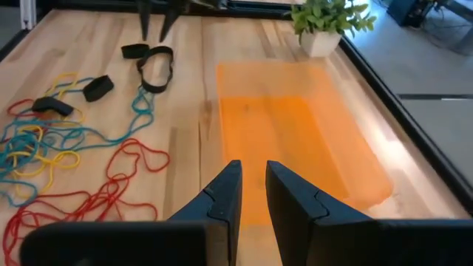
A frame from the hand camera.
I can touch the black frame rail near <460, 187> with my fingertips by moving 306 millimeters right, 136 millimeters down and 192 millimeters forward.
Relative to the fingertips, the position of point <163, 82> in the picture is higher.
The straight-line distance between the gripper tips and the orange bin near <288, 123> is 311 millimeters.
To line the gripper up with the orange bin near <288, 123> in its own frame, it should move 79 millimeters right and 74 millimeters down.
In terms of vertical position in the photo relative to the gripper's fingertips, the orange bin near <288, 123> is further up.
